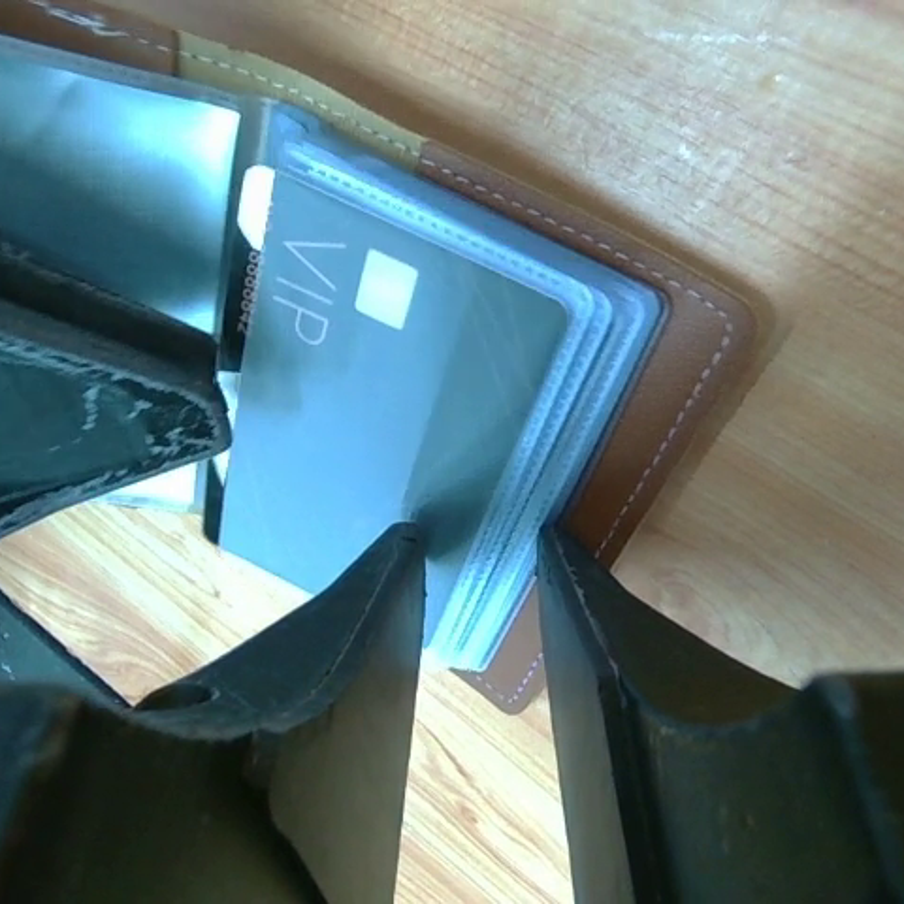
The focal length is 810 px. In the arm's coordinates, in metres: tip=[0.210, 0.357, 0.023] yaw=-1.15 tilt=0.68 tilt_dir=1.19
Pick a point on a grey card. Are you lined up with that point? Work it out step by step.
Grey card: at (402, 343)
Going straight down, the gripper lands at: (458, 545)
Offset right in the picture ≈ -0.006 m
Offset up in the picture ≈ 0.039 m
Picture right, in the arm's axes = (cos(yaw), sin(yaw)) = (cos(-1.15), sin(-1.15)) = (0.408, -0.913)
Picture up, in the arm's axes = (-sin(yaw), cos(yaw)) = (0.913, 0.408)
Move = offset right × picture right + offset up × picture up = -0.006 × (0.408, -0.913) + 0.039 × (0.913, 0.408) = (0.033, 0.021) m
Goal = tip + move = (0.210, 0.357) + (0.033, 0.021) = (0.243, 0.378) m
Length of the move = √(0.033² + 0.021²) = 0.039 m
Lined up (within 0.02 m)? 0.039 ≥ 0.02, so no
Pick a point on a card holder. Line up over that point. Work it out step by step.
Card holder: at (701, 349)
Going straight down, the gripper lands at: (458, 545)
Offset right in the picture ≈ 0.039 m
Offset up in the picture ≈ 0.041 m
Picture right, in the arm's axes = (cos(yaw), sin(yaw)) = (cos(-1.15), sin(-1.15)) = (0.408, -0.913)
Picture up, in the arm's axes = (-sin(yaw), cos(yaw)) = (0.913, 0.408)
Move = offset right × picture right + offset up × picture up = 0.039 × (0.408, -0.913) + 0.041 × (0.913, 0.408) = (0.053, -0.019) m
Goal = tip + move = (0.210, 0.357) + (0.053, -0.019) = (0.263, 0.338) m
Length of the move = √(0.053² + (-0.019)²) = 0.056 m
Lined up to begin with (within 0.02 m)? 0.056 ≥ 0.02, so no
